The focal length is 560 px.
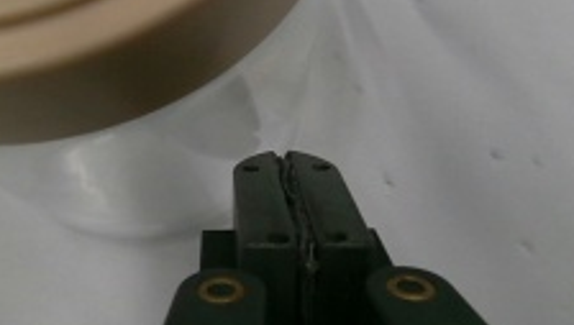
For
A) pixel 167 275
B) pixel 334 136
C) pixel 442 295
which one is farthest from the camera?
pixel 334 136

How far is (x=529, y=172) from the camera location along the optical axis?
14.2cm

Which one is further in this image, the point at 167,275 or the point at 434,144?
the point at 434,144

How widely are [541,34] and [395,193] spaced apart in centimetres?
5.9

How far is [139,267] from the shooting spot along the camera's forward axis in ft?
0.41

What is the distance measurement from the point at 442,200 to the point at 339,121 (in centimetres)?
3.1

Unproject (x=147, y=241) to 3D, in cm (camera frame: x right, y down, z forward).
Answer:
(-3.1, 1.8, 12.1)

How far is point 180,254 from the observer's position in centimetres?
12.0

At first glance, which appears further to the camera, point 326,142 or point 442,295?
point 326,142

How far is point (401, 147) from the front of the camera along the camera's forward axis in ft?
0.47

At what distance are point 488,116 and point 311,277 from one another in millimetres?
87

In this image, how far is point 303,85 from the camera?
0.478 ft

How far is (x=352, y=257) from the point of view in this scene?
0.254 ft

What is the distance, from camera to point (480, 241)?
136mm

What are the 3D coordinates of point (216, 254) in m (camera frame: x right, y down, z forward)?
(-0.011, 0.014, 0.086)

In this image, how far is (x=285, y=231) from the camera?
8.2 centimetres

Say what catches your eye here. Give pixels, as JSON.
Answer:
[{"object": "beige collar", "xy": [75, 75]}]

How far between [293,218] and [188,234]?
0.140 feet
